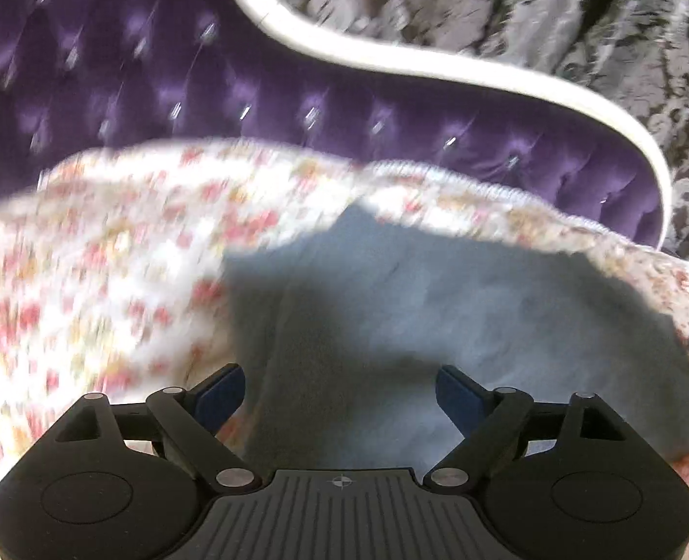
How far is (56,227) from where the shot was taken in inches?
9.56

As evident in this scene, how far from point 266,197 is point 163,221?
99 millimetres

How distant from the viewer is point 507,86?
15.82 inches

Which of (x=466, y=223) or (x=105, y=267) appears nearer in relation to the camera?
(x=105, y=267)

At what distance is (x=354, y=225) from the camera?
294mm

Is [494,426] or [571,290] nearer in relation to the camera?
[494,426]

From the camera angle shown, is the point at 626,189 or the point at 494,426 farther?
the point at 626,189

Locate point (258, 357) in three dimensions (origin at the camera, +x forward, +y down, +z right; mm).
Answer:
(181, 39, -44)

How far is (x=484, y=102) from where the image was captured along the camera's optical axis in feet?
1.332

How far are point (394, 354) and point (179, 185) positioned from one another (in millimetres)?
264

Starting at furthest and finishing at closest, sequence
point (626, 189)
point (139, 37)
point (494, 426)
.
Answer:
1. point (626, 189)
2. point (139, 37)
3. point (494, 426)

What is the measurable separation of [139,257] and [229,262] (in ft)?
0.230

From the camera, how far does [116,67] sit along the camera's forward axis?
13.18 inches

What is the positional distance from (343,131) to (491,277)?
273 mm

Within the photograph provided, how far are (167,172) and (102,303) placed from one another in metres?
0.190

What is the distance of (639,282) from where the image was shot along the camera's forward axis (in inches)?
13.85

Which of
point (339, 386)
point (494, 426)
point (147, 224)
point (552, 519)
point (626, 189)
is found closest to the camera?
point (552, 519)

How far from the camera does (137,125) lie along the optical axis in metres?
0.389

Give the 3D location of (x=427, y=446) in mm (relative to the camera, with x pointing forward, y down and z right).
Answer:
(159, 79, 40)

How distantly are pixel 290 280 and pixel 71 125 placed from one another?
0.391 metres

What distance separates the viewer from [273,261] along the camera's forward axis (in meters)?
0.245

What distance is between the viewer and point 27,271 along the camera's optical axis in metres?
0.197

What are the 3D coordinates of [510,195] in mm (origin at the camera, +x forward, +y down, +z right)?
(429, -110, 215)
